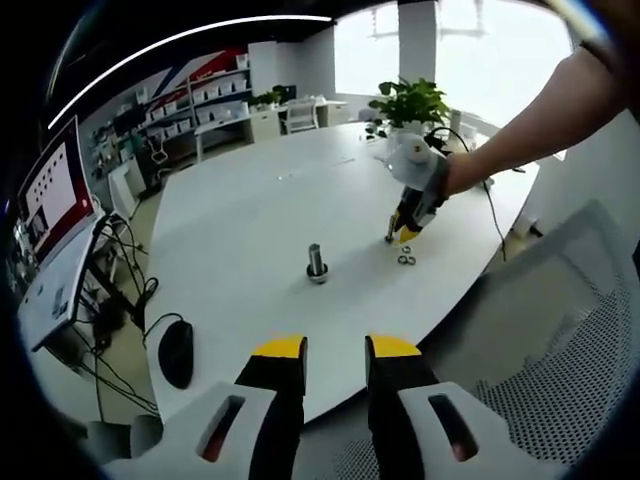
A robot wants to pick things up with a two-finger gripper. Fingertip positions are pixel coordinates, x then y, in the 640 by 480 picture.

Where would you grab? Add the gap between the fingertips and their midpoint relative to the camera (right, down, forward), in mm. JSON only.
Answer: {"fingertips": [[304, 269], [328, 255]], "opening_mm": 46, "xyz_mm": [-24, 32, 330]}

